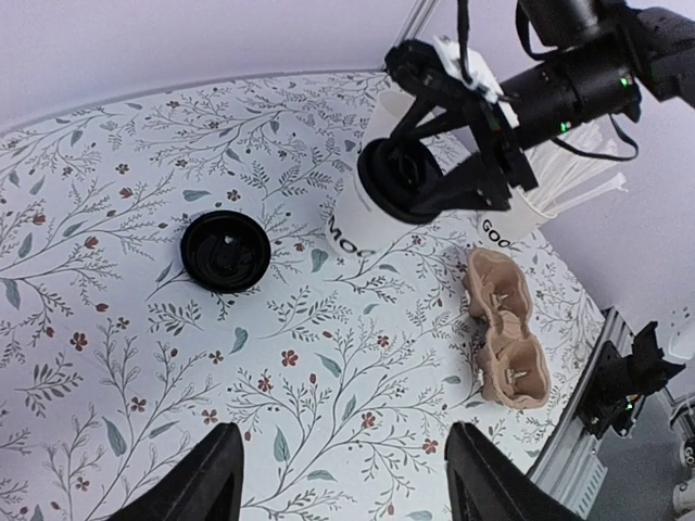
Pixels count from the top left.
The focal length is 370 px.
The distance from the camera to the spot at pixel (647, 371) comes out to 37.4 cm.
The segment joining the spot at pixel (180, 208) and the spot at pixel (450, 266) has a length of 34.7 cm.
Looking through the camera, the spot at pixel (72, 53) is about 34.4 cm away.
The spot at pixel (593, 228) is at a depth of 61.3 cm.
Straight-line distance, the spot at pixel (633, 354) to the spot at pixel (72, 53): 88.5 cm.
